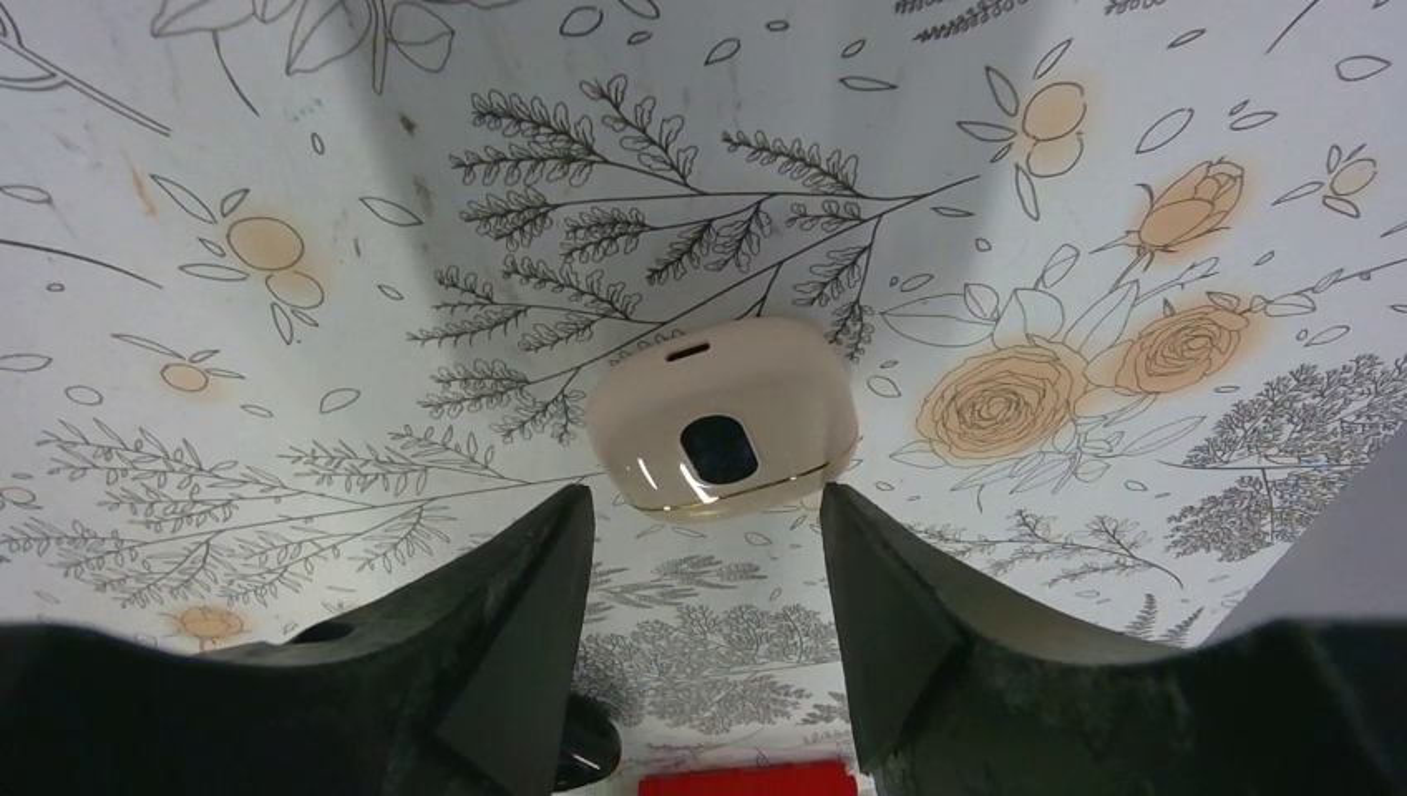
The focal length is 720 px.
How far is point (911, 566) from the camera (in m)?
0.10
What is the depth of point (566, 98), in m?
0.11
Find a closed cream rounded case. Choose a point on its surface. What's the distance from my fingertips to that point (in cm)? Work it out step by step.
Where the fingertips would meet: at (706, 494), depth ≈ 14.9 cm
Closed cream rounded case: at (722, 420), depth ≈ 13.4 cm
Ahead = object depth - fingertip depth = 13.4 - 14.9 = -1.5 cm
Right of the fingertips ≈ 0.3 cm
Down from the fingertips ≈ -1.6 cm
Distance = √(ahead² + right² + down²) = √((-1.5)² + 0.3² + (-1.6)²) = 2.2 cm
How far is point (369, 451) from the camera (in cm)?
16.6
